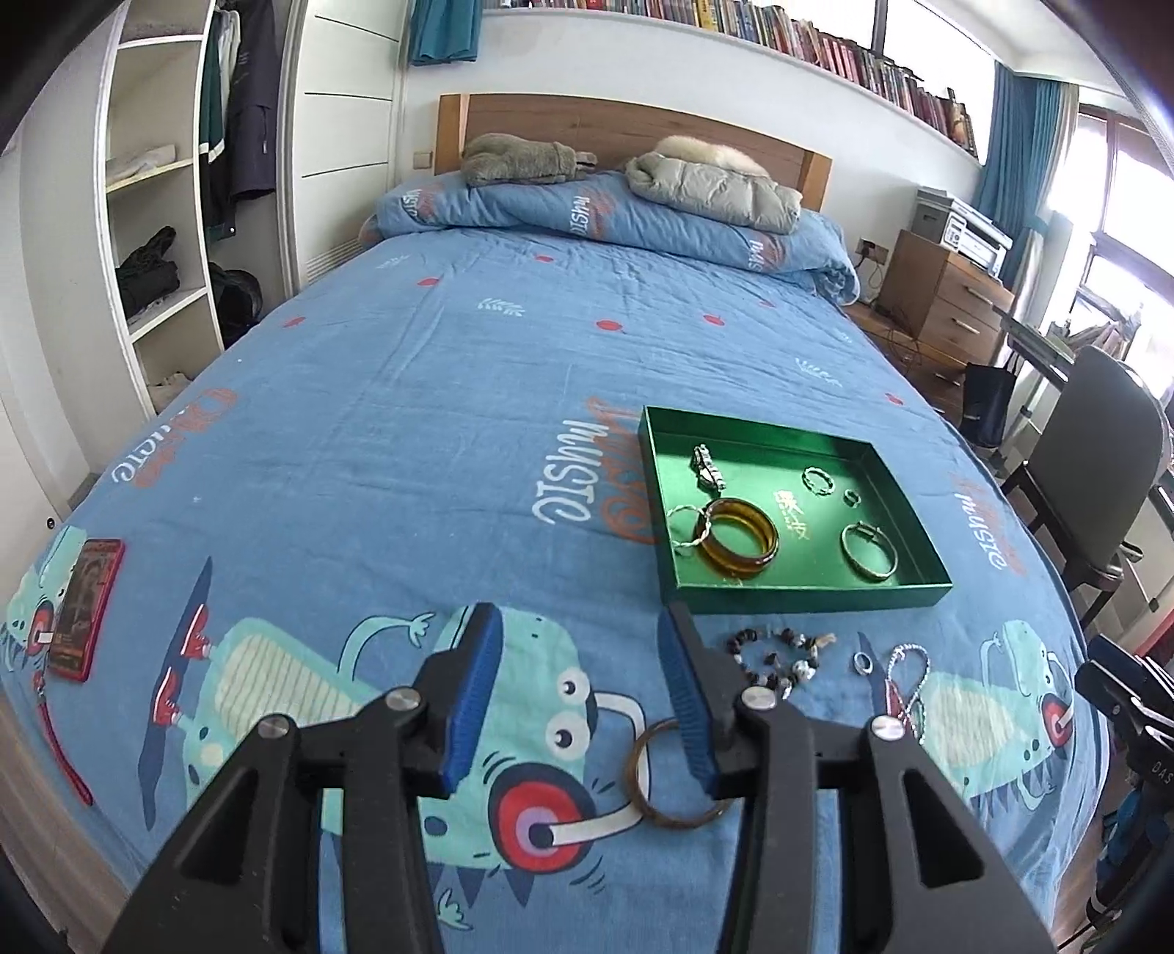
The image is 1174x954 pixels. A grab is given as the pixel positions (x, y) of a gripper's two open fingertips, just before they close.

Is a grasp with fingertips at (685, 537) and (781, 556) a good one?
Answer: Yes

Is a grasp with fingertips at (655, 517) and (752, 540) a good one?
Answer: No

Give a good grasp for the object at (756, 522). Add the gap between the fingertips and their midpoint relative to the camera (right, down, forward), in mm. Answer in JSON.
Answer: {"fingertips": [[690, 513], [780, 564]], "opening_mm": 90, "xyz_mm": [132, 38, 368]}

